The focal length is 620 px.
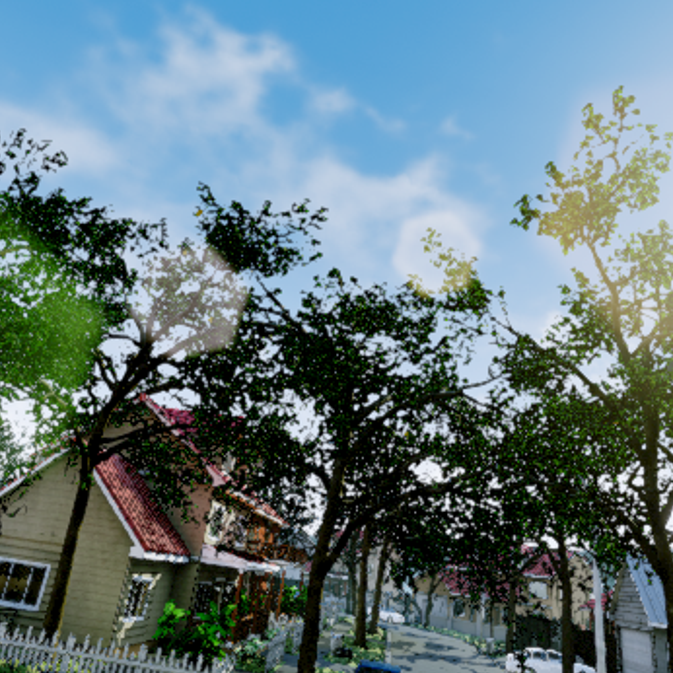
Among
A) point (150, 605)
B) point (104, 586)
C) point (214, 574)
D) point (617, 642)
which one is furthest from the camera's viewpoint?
point (617, 642)

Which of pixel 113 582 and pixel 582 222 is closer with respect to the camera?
pixel 582 222

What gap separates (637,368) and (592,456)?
6.83m

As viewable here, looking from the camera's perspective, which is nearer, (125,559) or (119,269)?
(125,559)

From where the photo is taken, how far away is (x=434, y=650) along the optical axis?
44.1m

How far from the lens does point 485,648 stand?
5189cm

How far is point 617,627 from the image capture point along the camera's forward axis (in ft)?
124

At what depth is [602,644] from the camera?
76.8 feet

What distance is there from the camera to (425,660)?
3740 centimetres

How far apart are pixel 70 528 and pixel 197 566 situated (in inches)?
316

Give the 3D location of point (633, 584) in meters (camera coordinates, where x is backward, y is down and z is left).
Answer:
(-35.88, 13.25, -16.20)

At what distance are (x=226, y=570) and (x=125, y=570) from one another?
32.7 feet

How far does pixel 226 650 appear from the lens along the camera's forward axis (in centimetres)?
2522

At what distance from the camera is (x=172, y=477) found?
58.8 feet

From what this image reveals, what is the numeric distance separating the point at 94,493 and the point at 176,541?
4.40m

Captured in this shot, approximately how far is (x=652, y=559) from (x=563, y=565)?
1366cm

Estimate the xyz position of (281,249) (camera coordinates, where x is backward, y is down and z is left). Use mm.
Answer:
(-17621, -2590, 1604)

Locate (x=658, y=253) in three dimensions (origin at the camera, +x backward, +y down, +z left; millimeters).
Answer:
(-15737, -2204, -8154)

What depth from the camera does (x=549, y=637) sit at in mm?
46111

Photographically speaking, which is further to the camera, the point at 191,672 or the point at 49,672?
the point at 49,672

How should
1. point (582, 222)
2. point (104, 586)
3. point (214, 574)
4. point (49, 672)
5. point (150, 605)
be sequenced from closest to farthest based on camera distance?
point (582, 222), point (49, 672), point (104, 586), point (150, 605), point (214, 574)

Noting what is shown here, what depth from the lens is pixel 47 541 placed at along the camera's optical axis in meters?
22.1

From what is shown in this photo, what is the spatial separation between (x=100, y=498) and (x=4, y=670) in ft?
21.3
